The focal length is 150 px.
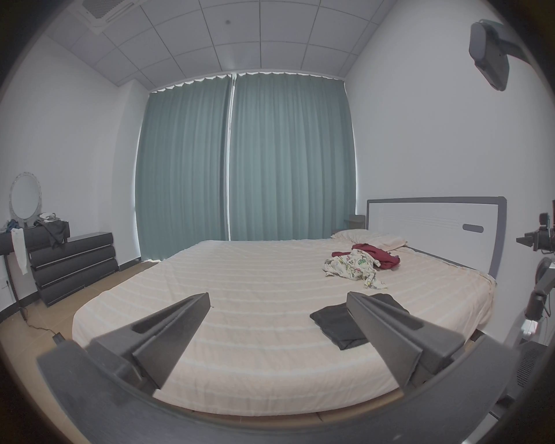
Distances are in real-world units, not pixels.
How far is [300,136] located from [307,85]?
944mm

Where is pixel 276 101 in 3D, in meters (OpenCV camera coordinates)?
(-0.003, -1.734, 1.797)

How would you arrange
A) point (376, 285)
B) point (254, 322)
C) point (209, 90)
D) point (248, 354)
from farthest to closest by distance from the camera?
point (209, 90) > point (376, 285) > point (254, 322) > point (248, 354)

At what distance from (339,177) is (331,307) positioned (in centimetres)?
189.8

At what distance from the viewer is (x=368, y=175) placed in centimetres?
165.7

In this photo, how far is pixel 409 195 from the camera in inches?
41.32

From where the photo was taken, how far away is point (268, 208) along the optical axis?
1.930 meters

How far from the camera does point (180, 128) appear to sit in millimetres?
1730

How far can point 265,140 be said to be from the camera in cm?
184.4

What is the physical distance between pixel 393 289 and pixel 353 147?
6.673ft

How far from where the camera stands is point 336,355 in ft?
0.952

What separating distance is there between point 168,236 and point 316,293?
216.9cm

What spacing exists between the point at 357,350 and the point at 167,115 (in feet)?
10.149

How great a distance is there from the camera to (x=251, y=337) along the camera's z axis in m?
0.369

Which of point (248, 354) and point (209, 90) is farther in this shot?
point (209, 90)

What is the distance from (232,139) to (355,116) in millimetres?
1782

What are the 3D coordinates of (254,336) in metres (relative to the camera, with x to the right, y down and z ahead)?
(-0.066, 0.337, 0.373)

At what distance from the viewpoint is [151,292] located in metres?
0.523

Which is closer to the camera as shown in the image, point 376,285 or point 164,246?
point 376,285

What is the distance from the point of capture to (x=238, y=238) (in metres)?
1.946

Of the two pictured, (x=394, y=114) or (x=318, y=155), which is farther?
(x=318, y=155)

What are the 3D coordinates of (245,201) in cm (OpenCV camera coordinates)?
(-40.1, -27.4, 190.3)

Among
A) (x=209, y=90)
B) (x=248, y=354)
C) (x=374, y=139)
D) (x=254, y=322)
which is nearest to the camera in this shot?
(x=248, y=354)
